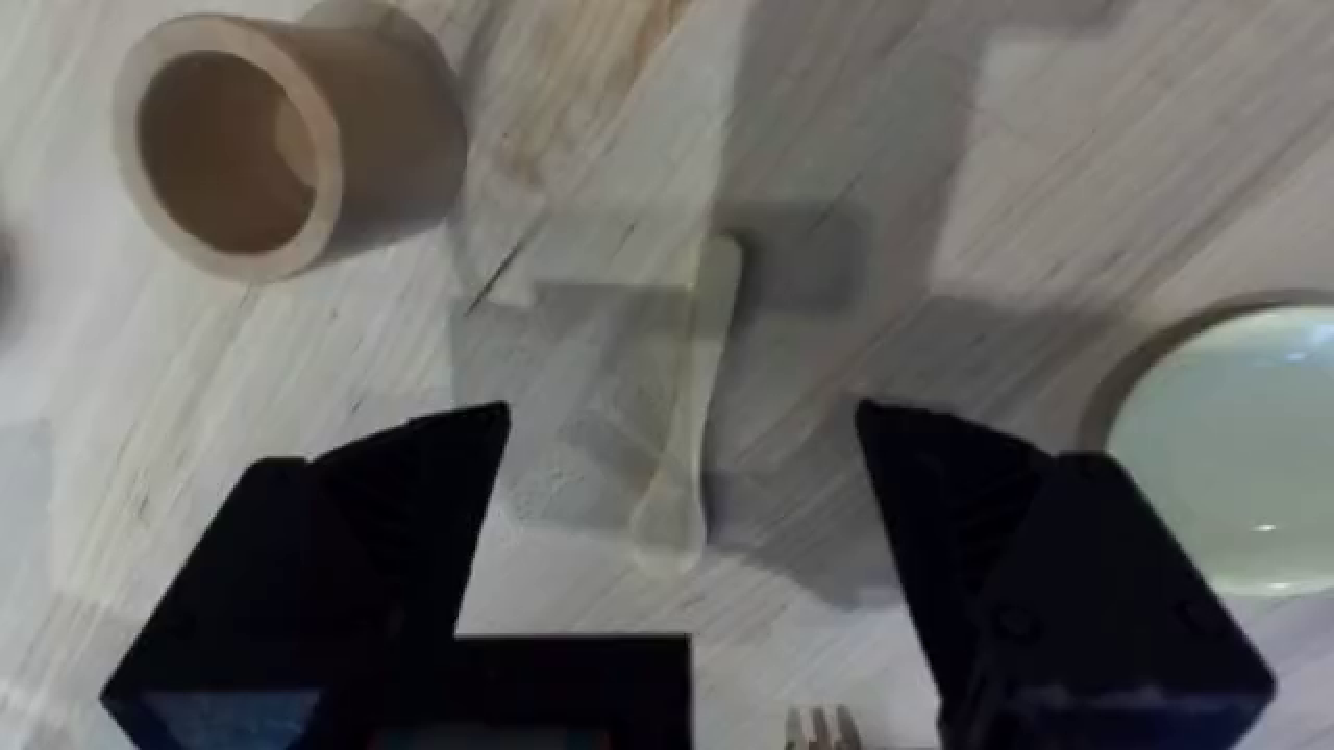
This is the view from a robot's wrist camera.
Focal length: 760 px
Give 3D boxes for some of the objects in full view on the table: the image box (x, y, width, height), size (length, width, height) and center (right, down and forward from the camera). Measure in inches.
wooden cup: [115, 15, 352, 268]; [2.3, 2.2, 2.3]; [-3.5, -2.3, 7.6] in

